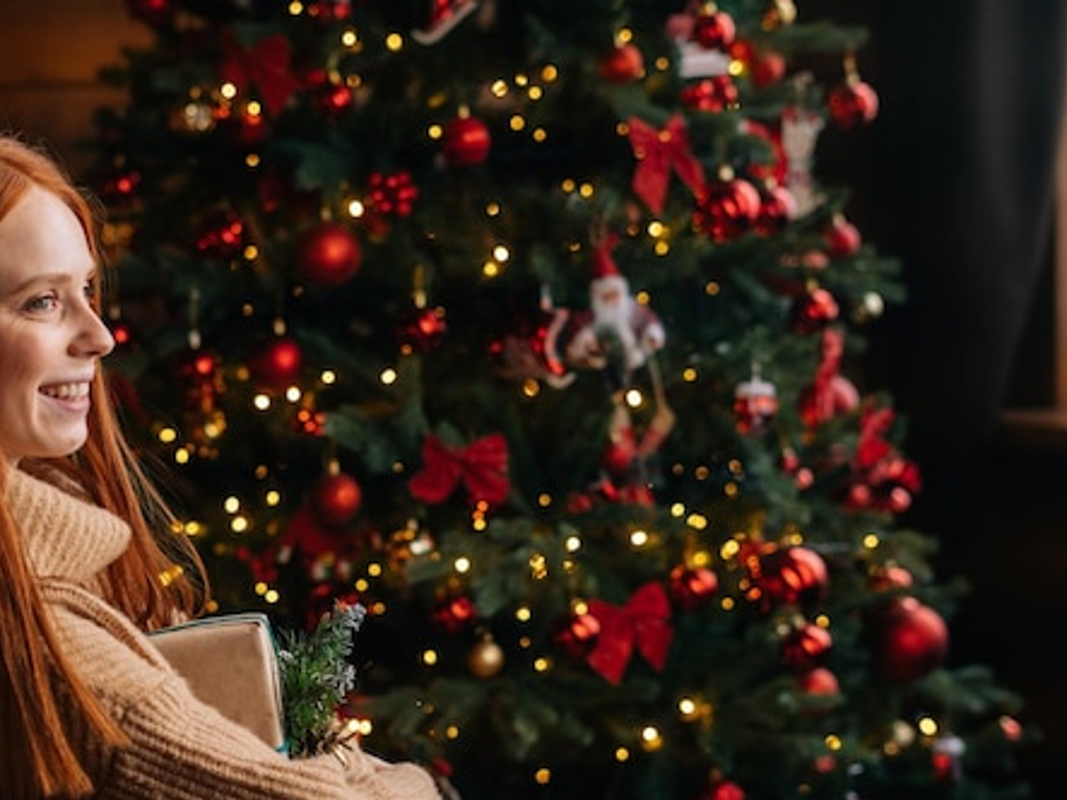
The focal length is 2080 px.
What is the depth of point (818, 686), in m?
2.871
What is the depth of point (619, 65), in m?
2.738
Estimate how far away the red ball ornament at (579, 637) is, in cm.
264.6
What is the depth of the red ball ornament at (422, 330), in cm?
269.1
